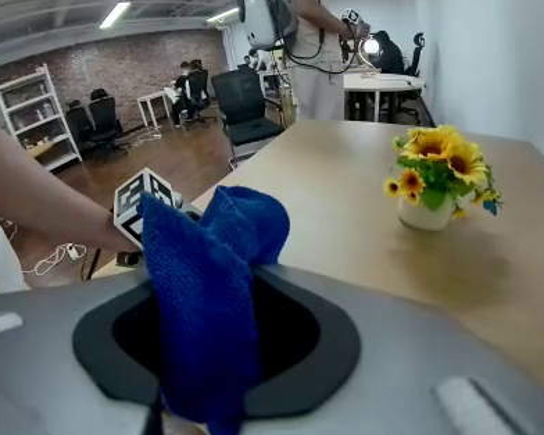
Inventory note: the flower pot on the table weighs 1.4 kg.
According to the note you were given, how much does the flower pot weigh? 1.4 kg
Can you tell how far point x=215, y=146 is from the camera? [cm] 262.8cm.
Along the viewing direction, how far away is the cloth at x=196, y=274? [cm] 8.1cm.
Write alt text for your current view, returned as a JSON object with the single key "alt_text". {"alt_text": "Wrist-camera view of a blue cloth in front of a wooden table with yellow flowers in a white pot, with an office and brick wall behind."}
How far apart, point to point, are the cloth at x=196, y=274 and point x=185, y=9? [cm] 558.4cm.
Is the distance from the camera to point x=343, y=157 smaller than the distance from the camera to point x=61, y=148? Yep.
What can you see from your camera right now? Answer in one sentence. A blue cloth is held up close in front of me beside a light wooden table with a white pot of yellow flowers, in an office-like room with desks, chairs and a few people in the background.
